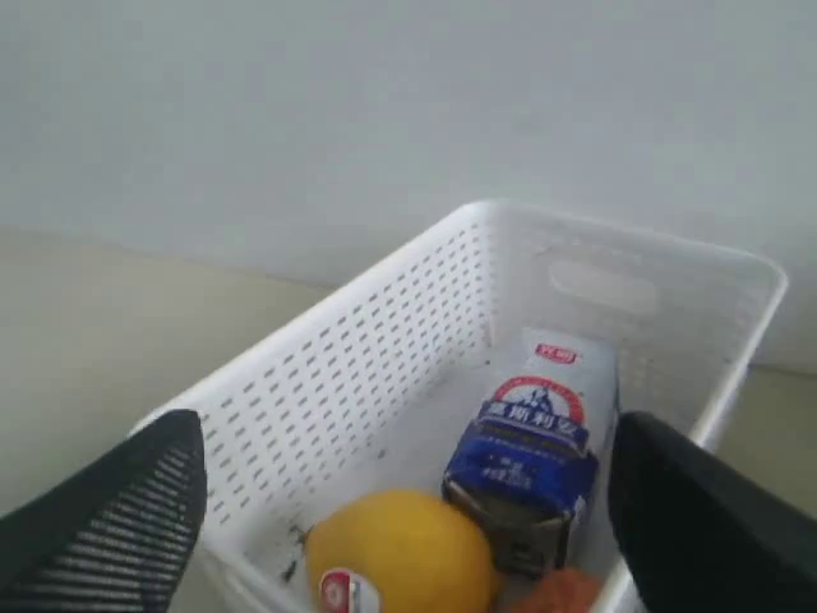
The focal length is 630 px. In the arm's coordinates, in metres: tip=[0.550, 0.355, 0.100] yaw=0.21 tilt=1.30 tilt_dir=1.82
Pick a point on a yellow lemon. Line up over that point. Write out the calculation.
Yellow lemon: pixel (402, 551)
Where the gripper would land: below the image
Gap right in the image ≈ -0.012 m
Gap up in the image ≈ 0.031 m
Image right, in the arm's axes = (cos(yaw), sin(yaw)) = (cos(0.21), sin(0.21)) = (0.978, 0.208)
Image up, in the arm's axes = (-sin(yaw), cos(yaw)) = (-0.208, 0.978)
Move = gap right × image right + gap up × image up = -0.012 × (0.978, 0.208) + 0.031 × (-0.208, 0.978) = (-0.018, 0.028) m
Target = tip + move = (0.550, 0.355) + (-0.018, 0.028) = (0.532, 0.383) m
Distance to move = √((-0.018)² + 0.028²) = 0.033 m
Already lined up (within 0.02 m)? 0.033 ≥ 0.02, so no
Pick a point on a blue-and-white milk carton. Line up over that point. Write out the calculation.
Blue-and-white milk carton: pixel (530, 447)
Where the gripper would land: below the image
Gap right in the image ≈ 0.034 m
Gap up in the image ≈ 0.070 m
Image right, in the arm's axes = (cos(yaw), sin(yaw)) = (cos(0.21), sin(0.21)) = (0.978, 0.208)
Image up, in the arm's axes = (-sin(yaw), cos(yaw)) = (-0.208, 0.978)
Move = gap right × image right + gap up × image up = 0.034 × (0.978, 0.208) + 0.070 × (-0.208, 0.978) = (0.019, 0.076) m
Target = tip + move = (0.550, 0.355) + (0.019, 0.076) = (0.569, 0.431) m
Distance to move = √(0.019² + 0.076²) = 0.078 m
Already lined up (within 0.02 m)? 0.078 ≥ 0.02, so no
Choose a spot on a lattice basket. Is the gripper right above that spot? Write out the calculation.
Lattice basket: pixel (372, 370)
Where the gripper would land: below the image
Gap right in the image ≈ -0.028 m
Gap up in the image ≈ 0.127 m
Image right, in the arm's axes = (cos(yaw), sin(yaw)) = (cos(0.21), sin(0.21)) = (0.978, 0.208)
Image up, in the arm's axes = (-sin(yaw), cos(yaw)) = (-0.208, 0.978)
Move = gap right × image right + gap up × image up = -0.028 × (0.978, 0.208) + 0.127 × (-0.208, 0.978) = (-0.054, 0.118) m
Target = tip + move = (0.550, 0.355) + (-0.054, 0.118) = (0.496, 0.473) m
Distance to move = √((-0.054)² + 0.118²) = 0.130 m
Lined up (within 0.02 m)? 0.130 ≥ 0.02, so no
